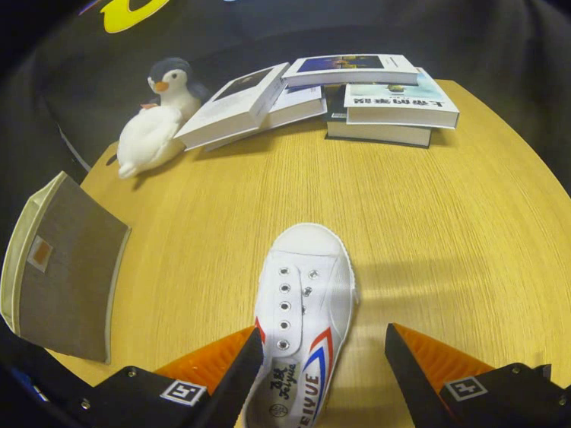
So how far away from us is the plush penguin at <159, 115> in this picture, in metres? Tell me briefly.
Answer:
0.428 metres.
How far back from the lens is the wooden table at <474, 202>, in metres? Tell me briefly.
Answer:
Maybe 0.247 metres.
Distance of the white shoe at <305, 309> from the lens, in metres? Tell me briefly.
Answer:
About 0.182 metres from the camera.
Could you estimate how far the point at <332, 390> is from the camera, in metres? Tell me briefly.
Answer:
0.170 metres or so.
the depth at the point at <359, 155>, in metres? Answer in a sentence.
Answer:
Its depth is about 0.345 metres.
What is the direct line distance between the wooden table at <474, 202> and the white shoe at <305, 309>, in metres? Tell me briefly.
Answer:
Roughly 0.254 metres.
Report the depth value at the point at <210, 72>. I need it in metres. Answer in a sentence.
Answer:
Its depth is about 0.613 metres.
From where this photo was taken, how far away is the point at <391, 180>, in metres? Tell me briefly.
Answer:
Somewhere near 0.302 metres.
